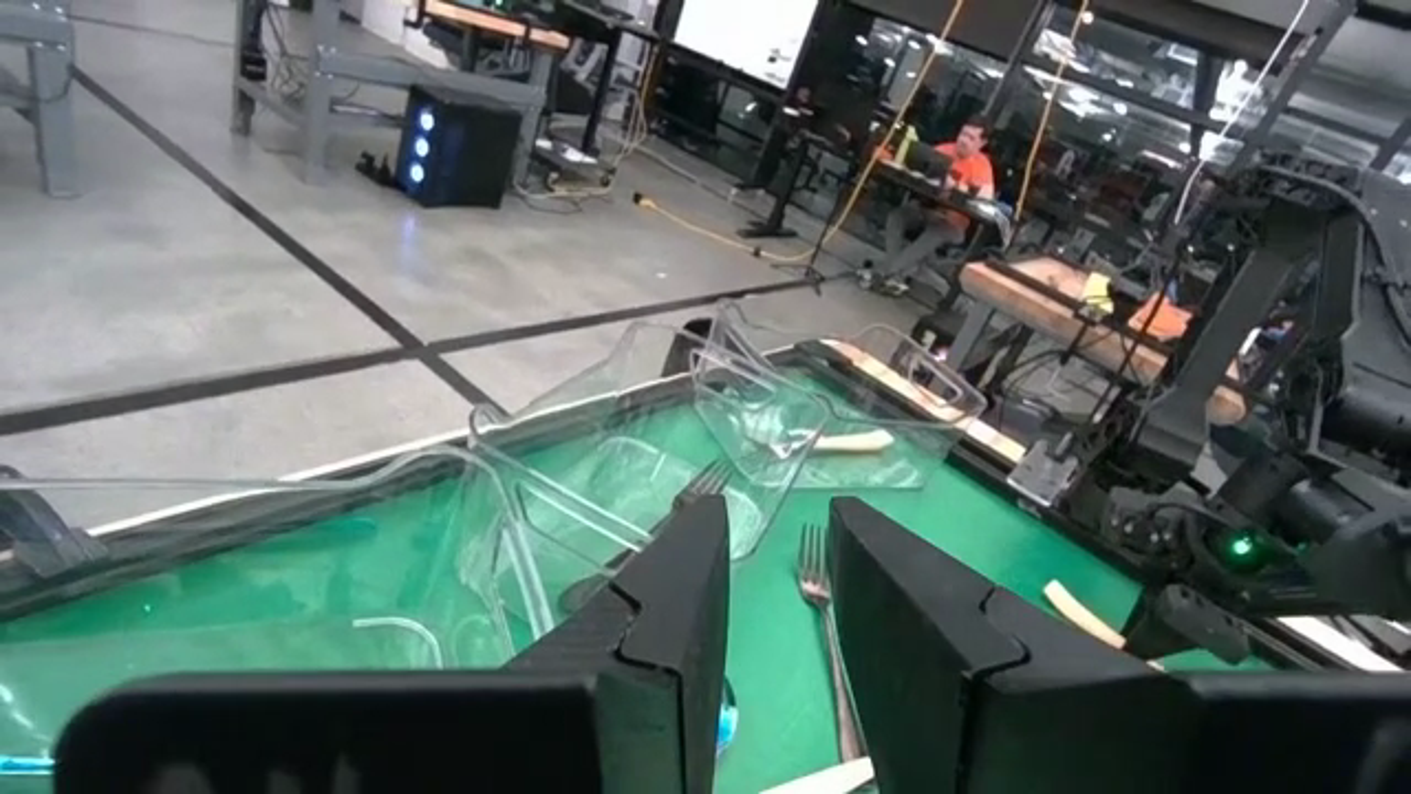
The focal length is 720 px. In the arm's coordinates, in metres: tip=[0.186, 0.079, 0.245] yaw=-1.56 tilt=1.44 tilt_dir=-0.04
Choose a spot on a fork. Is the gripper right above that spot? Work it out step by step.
Fork: pixel (810, 587)
Going straight down, the gripper lands: below the image
Offset right in the image: about 0.158 m
Offset up in the image: about 0.306 m
Image right, in the arm's axes = (cos(yaw), sin(yaw)) = (cos(-1.56), sin(-1.56)) = (0.011, -1.000)
Image up, in the arm's axes = (-sin(yaw), cos(yaw)) = (1.000, 0.011)
Move = offset right * image right + offset up * image up = 0.158 * (0.011, -1.000) + 0.306 * (1.000, 0.011) = (0.308, -0.155) m
Goal = tip + move = (0.186, 0.079) + (0.308, -0.155) = (0.494, -0.076) m
Distance to move = sqrt(0.308^2 + (-0.155)^2) = 0.345 m
Lined up (within 0.02 m)? 0.345 >= 0.02, so no
